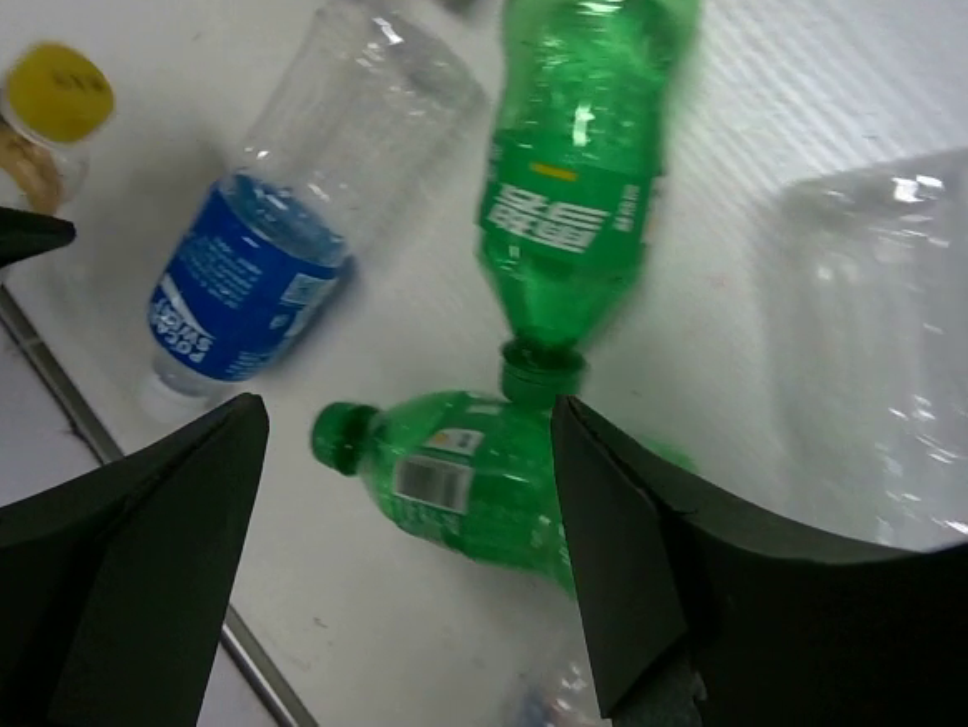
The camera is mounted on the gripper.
Which way, right or left in the camera view, would the blue-labelled bottle seen at column 371, row 95 need to slide to close the horizontal gap with the green bottle seen at column 599, row 19? right
Supposing the image were spun a quarter turn four times, would the blue-labelled bottle seen at column 371, row 95 lie to the left or right of the green bottle seen at column 599, row 19? left
